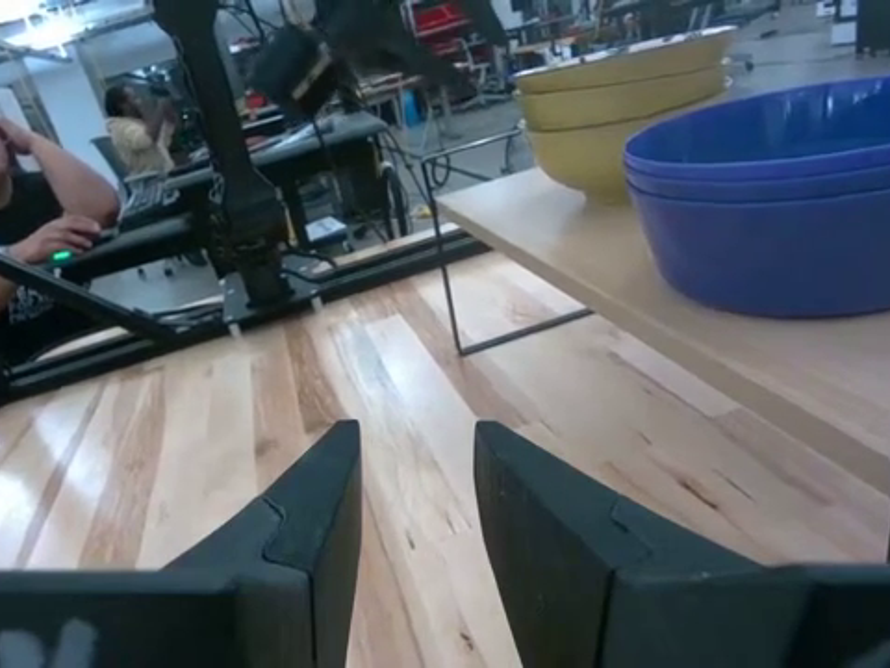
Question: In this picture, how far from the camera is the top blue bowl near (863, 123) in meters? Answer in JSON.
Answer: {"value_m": 0.241}

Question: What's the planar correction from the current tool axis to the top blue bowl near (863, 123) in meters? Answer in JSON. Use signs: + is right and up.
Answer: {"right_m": 0.193, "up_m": 0.053}

